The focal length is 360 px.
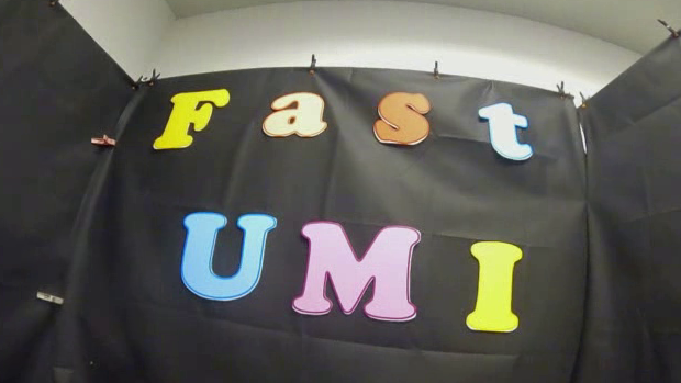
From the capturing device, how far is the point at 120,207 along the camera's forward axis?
1190mm

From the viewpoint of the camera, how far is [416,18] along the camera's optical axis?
2.046m

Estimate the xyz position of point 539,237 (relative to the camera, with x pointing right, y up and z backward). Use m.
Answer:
(0.626, -0.145, -1.003)

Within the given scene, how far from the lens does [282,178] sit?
3.869ft

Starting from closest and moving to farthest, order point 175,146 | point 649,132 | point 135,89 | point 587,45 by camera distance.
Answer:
point 649,132
point 175,146
point 135,89
point 587,45

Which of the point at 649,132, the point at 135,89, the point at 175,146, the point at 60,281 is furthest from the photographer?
the point at 135,89

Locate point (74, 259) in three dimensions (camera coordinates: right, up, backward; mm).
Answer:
(-1010, -232, -1064)

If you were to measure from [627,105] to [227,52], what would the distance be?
2045mm

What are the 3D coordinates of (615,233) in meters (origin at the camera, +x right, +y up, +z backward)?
(0.857, -0.107, -0.884)

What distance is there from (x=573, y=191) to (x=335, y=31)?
165.5 centimetres

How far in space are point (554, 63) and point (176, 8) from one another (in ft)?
8.876

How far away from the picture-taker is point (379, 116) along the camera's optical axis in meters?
1.302

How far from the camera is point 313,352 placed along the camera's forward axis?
87.2 cm

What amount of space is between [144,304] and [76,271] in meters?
0.364

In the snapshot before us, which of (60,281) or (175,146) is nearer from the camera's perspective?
(60,281)

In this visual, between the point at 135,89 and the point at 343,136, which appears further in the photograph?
the point at 135,89

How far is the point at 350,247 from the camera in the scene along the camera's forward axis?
40.38 inches

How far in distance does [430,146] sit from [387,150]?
0.151 m

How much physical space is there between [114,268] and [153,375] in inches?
17.69

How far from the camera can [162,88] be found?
60.10 inches

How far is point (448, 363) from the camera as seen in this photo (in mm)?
827

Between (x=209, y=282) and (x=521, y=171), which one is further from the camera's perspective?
(x=521, y=171)

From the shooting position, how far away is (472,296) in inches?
36.29
